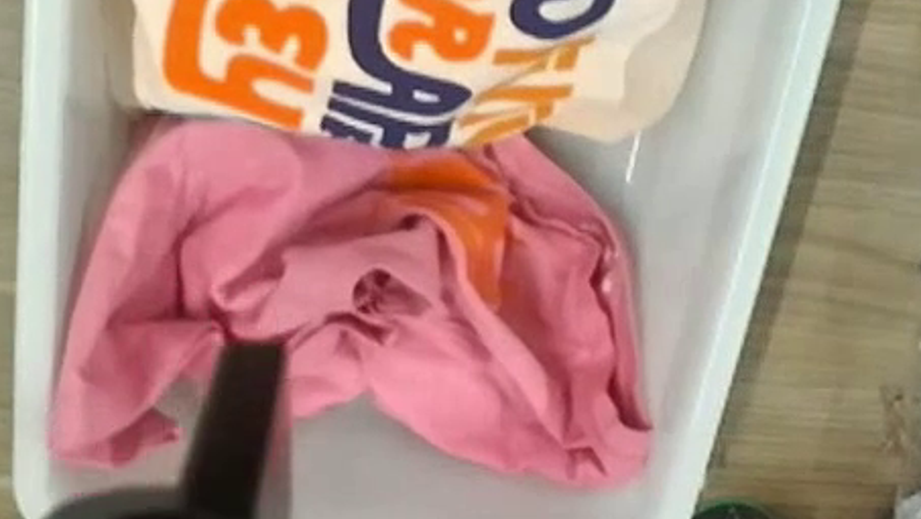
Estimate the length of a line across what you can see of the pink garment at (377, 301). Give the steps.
True span ~ 23.3 cm
Edges: (77, 289), (630, 312)
Apparent span = sqrt((630 - 77)**2 + (312 - 289)**2) = 553 px
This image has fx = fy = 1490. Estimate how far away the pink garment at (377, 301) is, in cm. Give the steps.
Distance = focal length * true span / apparent span = 1490 * 23.3 / 553 = 62.8 cm
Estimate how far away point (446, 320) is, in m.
0.60
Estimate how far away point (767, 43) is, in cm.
53.1
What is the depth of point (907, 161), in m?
0.64
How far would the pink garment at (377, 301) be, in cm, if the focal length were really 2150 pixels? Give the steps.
Distance = focal length * true span / apparent span = 2150 * 23.3 / 553 = 90.6 cm
